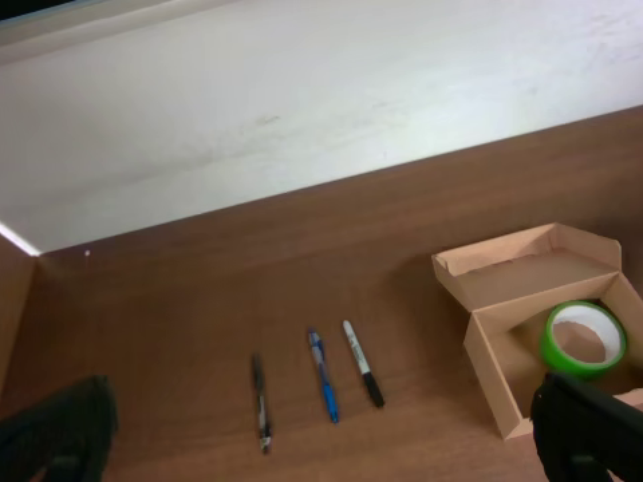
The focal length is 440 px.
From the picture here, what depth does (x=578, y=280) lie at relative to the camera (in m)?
0.535

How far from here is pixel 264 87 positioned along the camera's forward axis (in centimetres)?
65.4

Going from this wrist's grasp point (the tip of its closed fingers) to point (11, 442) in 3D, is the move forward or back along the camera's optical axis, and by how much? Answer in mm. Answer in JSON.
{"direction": "back", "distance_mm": 29}

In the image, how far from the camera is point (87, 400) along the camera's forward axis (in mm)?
85

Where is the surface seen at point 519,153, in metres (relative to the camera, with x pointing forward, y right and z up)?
(0.787, 0.363, 0.161)

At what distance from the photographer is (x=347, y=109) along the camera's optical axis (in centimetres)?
70.6

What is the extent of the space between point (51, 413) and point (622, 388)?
2.105ft

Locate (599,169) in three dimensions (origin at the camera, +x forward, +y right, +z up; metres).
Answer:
(0.733, 0.479, 0.124)

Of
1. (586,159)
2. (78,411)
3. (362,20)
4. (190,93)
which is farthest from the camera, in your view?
(586,159)

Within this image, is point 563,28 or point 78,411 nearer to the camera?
point 78,411

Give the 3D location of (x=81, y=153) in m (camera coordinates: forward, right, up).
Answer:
(0.693, -0.381, 0.139)

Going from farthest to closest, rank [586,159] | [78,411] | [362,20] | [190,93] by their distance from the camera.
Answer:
[586,159] → [190,93] → [362,20] → [78,411]

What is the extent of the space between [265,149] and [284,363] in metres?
0.355

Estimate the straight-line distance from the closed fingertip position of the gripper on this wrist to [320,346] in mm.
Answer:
562

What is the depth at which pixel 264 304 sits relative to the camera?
70.5cm

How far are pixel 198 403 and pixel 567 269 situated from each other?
1.788 feet

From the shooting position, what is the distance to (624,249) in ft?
2.108

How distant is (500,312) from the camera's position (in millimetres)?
556

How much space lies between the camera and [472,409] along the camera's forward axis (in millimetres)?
558

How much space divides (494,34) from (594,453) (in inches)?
27.35

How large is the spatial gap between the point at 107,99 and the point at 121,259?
1.011ft

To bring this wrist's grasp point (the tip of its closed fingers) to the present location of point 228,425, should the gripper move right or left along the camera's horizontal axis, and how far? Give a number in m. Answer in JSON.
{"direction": "left", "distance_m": 0.131}

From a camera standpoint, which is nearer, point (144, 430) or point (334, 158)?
point (144, 430)

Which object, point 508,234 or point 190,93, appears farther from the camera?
point 508,234

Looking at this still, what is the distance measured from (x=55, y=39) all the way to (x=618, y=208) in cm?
85.2

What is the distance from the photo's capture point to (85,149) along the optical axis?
0.690 metres

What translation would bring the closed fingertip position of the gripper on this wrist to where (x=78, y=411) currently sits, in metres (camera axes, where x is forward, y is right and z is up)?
(-0.013, -0.047, 0.002)
